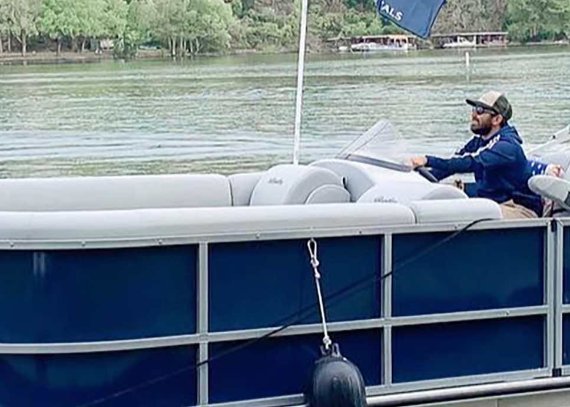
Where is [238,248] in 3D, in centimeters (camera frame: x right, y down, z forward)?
(-22, 21, 731)

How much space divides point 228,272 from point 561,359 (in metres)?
1.98

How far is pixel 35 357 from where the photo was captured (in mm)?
6976

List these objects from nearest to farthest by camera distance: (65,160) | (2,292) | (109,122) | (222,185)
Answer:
(2,292) → (222,185) → (65,160) → (109,122)

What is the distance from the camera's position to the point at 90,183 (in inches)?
349

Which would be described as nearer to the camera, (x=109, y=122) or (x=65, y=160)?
(x=65, y=160)

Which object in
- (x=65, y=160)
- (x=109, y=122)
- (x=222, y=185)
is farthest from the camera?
(x=109, y=122)

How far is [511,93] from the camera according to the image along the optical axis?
55.3m

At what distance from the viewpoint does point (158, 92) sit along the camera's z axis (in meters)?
59.1

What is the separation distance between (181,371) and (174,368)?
0.04m

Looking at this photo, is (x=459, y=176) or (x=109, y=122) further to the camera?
(x=109, y=122)

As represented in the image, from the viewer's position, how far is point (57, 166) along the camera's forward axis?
28843mm

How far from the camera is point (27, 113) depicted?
46584 millimetres

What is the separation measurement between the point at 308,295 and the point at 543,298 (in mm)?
1360

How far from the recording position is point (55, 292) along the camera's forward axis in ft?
22.8

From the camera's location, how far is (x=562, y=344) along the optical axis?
26.7 ft

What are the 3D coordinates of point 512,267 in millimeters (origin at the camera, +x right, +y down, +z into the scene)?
(1185, 334, 7967)

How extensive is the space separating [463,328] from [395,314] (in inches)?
16.6

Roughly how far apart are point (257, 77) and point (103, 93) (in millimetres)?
15434

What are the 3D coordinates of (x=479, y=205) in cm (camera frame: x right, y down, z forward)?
(100, 1, 790)

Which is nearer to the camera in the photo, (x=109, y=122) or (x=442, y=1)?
(x=442, y=1)

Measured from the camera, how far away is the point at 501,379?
26.1 ft

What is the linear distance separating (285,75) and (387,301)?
68.2 m
